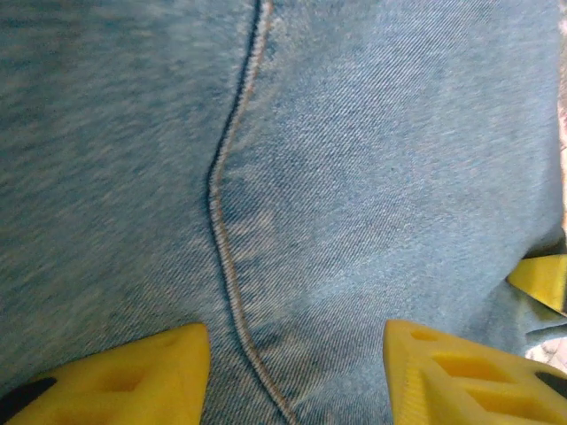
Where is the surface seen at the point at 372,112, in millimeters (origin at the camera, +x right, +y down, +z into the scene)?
(30, -35, 121)

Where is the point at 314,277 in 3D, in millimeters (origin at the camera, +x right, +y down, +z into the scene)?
(9, 21, 111)

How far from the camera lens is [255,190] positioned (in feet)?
0.317

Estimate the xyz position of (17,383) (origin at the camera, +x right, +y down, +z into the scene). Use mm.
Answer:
(-53, 34, 68)

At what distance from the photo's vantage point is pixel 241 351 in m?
0.099

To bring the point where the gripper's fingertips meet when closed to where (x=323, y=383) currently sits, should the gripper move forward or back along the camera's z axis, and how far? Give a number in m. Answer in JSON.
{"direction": "forward", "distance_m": 0.025}

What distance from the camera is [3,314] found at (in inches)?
2.61

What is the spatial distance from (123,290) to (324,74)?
0.277ft

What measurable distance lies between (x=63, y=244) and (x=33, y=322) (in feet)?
0.055

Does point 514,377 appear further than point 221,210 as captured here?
No

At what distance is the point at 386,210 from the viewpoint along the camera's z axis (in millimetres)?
131

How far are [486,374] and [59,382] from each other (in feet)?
0.271

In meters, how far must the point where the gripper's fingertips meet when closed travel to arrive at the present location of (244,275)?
0.022

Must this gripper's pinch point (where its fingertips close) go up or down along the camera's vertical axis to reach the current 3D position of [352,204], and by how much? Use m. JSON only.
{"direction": "up", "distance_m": 0.037}

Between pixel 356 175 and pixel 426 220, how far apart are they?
0.048 meters

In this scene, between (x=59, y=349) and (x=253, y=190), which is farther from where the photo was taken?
(x=253, y=190)

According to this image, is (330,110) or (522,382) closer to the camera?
(522,382)

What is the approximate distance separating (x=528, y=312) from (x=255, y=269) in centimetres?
23.0

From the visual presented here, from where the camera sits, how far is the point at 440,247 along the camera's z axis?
0.156 m

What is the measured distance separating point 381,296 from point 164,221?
8.7cm

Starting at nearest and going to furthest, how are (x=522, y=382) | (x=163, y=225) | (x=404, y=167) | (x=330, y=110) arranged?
(x=522, y=382)
(x=163, y=225)
(x=330, y=110)
(x=404, y=167)

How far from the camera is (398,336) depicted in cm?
8.0

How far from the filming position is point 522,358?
69 mm

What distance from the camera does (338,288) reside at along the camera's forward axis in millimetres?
119

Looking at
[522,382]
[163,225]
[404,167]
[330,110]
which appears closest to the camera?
[522,382]

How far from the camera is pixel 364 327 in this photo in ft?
0.415

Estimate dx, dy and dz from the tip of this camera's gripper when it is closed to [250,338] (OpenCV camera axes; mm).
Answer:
(-12, 2, 6)
